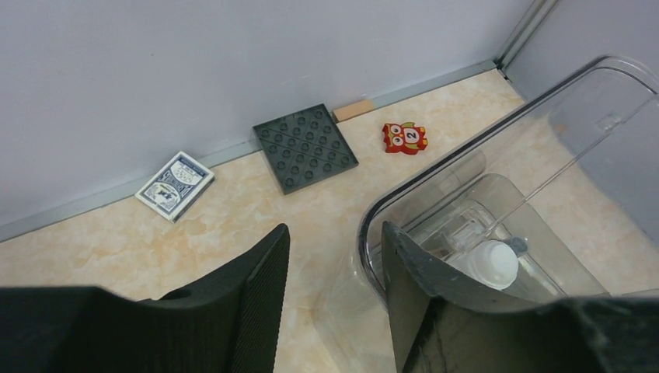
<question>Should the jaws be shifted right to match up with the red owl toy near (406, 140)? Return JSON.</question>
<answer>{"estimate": true}</answer>
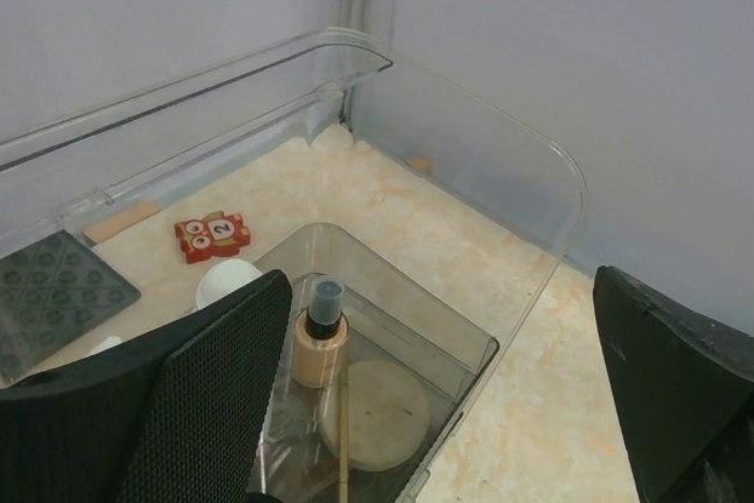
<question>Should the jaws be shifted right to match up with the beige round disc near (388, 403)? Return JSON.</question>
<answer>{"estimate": false}</answer>
